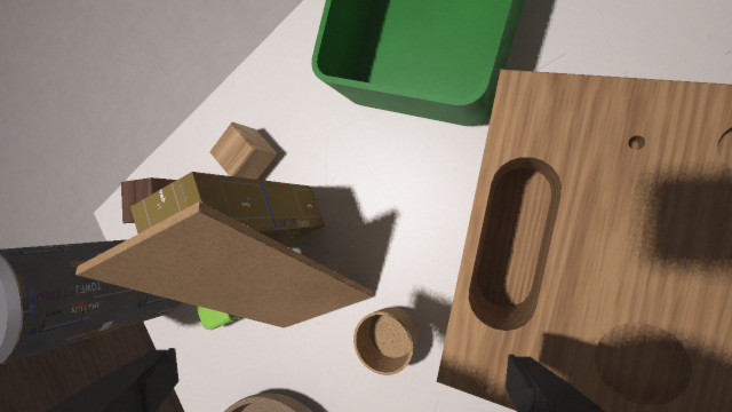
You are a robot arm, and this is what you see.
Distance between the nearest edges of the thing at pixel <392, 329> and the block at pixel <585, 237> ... 2.4 centimeters
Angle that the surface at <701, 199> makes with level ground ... 0 deg
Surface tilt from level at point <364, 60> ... 0 deg
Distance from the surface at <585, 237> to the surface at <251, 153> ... 20.6 centimeters
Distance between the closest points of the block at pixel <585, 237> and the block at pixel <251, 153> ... 15.4 centimeters
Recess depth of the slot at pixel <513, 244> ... 4.1 centimeters
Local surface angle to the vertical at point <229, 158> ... 90 deg
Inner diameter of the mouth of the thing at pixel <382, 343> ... 3.5 centimeters
